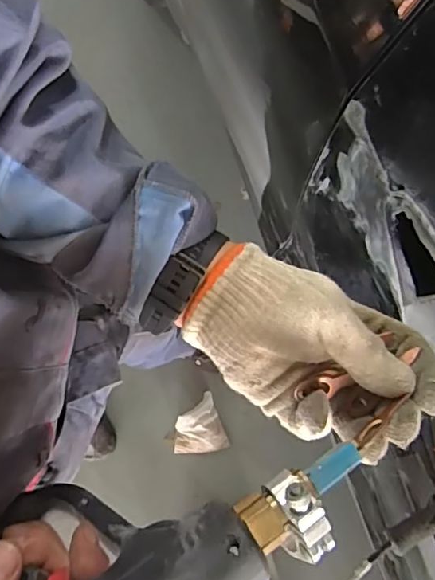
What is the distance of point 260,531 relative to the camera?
258 millimetres

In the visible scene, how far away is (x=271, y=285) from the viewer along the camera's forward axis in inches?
12.08

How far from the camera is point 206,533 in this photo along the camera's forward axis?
0.253 metres

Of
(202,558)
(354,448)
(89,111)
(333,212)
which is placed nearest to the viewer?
(202,558)

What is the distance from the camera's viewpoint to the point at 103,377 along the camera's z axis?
0.522 meters

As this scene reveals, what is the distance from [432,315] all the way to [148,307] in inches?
8.29

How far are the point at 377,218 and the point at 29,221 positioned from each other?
0.254m

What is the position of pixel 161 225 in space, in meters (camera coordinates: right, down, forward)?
(-0.032, -0.038, 0.300)

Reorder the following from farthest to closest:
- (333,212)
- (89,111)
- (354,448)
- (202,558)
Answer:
(333,212)
(89,111)
(354,448)
(202,558)

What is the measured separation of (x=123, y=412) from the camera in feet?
4.394

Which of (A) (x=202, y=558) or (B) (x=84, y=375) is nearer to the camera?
(A) (x=202, y=558)

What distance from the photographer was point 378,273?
429 mm

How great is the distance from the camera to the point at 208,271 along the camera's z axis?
31.8 cm

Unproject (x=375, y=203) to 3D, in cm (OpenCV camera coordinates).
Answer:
(12.2, -6.7, 40.0)

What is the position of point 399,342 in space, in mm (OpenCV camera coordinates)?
(112, 32, 327)

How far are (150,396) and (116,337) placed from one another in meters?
0.829

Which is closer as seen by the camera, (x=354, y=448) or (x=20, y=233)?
(x=354, y=448)

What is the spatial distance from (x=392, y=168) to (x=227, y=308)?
16.2 centimetres

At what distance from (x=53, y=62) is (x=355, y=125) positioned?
21.9 cm

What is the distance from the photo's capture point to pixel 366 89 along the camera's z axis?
36.8 cm

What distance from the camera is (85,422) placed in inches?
20.64

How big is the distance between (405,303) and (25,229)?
10.93 inches

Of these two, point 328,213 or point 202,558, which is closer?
point 202,558
